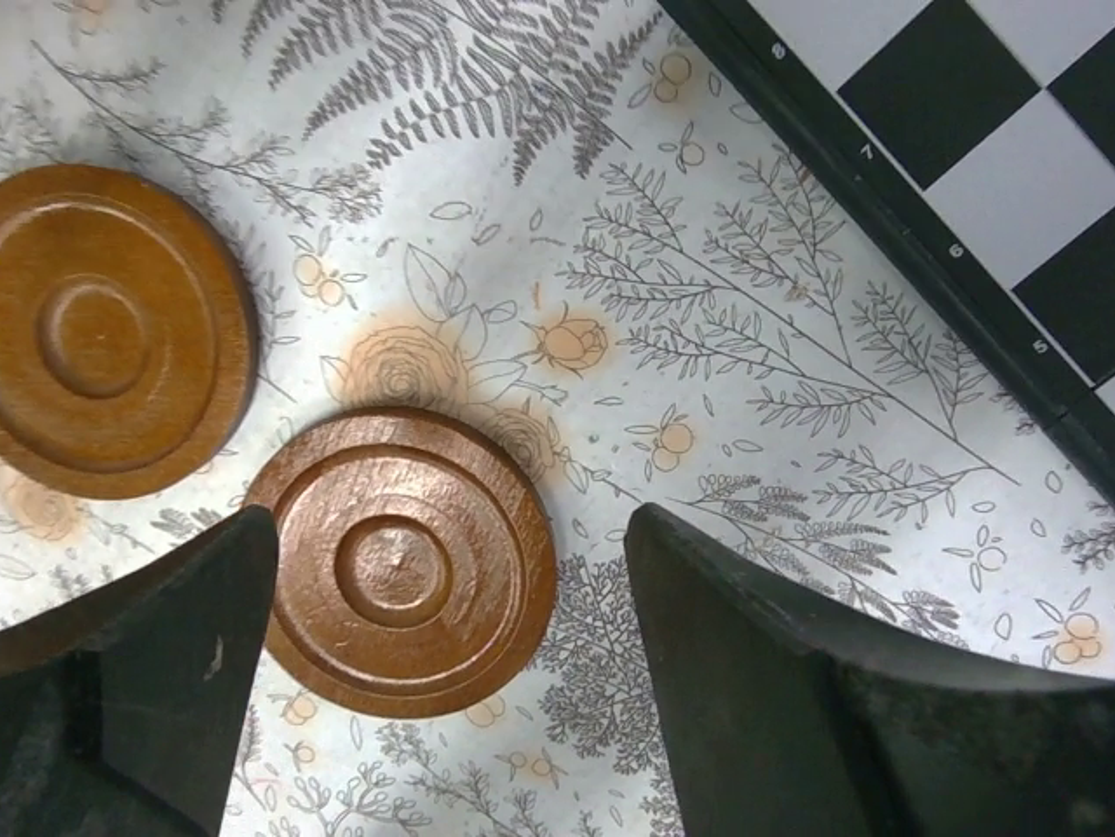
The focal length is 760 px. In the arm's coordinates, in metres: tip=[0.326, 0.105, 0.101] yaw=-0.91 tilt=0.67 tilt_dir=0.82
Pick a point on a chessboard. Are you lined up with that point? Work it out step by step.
Chessboard: at (978, 117)
Going straight down, the gripper lands at: (492, 418)
Gap right in the picture ~ 0.126 m
Gap up in the picture ~ 0.086 m
Picture right, in the arm's axes = (cos(yaw), sin(yaw)) = (cos(-0.91), sin(-0.91)) = (0.614, -0.790)
Picture up, in the arm's axes = (-sin(yaw), cos(yaw)) = (0.790, 0.614)
Move = gap right * picture right + gap up * picture up = 0.126 * (0.614, -0.790) + 0.086 * (0.790, 0.614) = (0.145, -0.047) m
Target = tip + move = (0.326, 0.105) + (0.145, -0.047) = (0.471, 0.058) m
Length of the move = sqrt(0.145**2 + (-0.047)**2) = 0.152 m
Lined up (within 0.02 m)? 0.152 >= 0.02, so no
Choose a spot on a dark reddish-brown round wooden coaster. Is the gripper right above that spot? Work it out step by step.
Dark reddish-brown round wooden coaster: at (91, 309)
Going straight down, the gripper lands at: (492, 418)
Gap right in the picture ~ -0.132 m
Gap up in the picture ~ 0.035 m
Picture right, in the arm's axes = (cos(yaw), sin(yaw)) = (cos(-0.91), sin(-0.91)) = (0.614, -0.790)
Picture up, in the arm's axes = (-sin(yaw), cos(yaw)) = (0.790, 0.614)
Move = gap right * picture right + gap up * picture up = -0.132 * (0.614, -0.790) + 0.035 * (0.790, 0.614) = (-0.053, 0.126) m
Target = tip + move = (0.326, 0.105) + (-0.053, 0.126) = (0.273, 0.231) m
Length of the move = sqrt((-0.053)**2 + 0.126**2) = 0.137 m
Lined up (within 0.02 m)? 0.137 >= 0.02, so no
